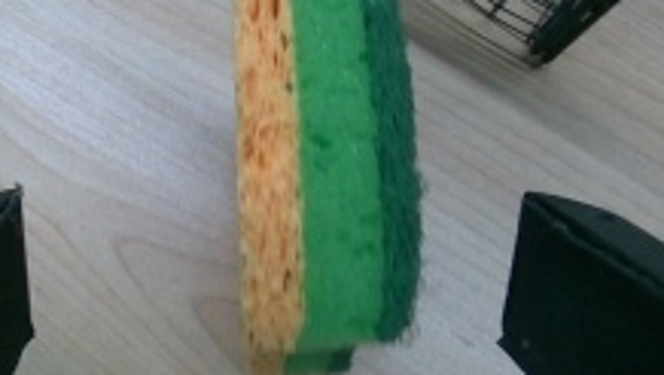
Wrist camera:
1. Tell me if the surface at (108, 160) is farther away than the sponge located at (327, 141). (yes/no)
yes
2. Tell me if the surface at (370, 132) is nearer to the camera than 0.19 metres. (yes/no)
yes
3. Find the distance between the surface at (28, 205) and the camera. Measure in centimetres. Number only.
18.3
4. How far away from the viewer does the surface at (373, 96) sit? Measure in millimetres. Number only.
95
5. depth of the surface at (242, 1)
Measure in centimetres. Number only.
9.8
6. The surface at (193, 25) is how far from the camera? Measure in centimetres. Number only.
20.3
